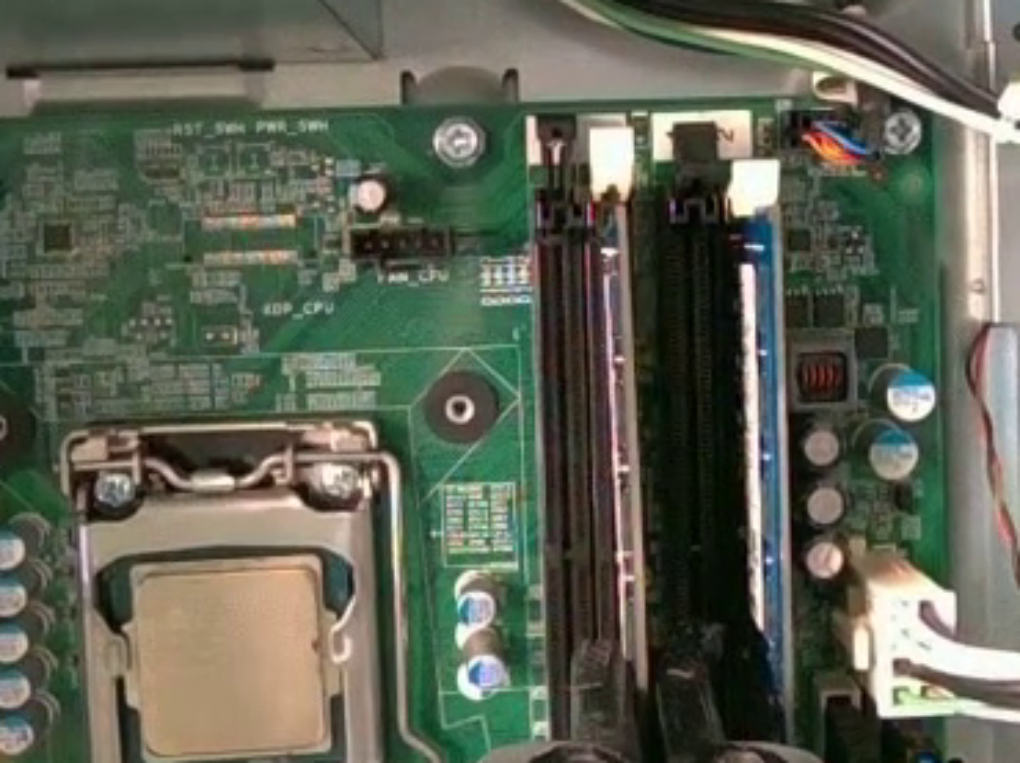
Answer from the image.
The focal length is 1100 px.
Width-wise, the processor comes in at 3.1 centimeters.
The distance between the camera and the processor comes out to 17.3 centimeters.
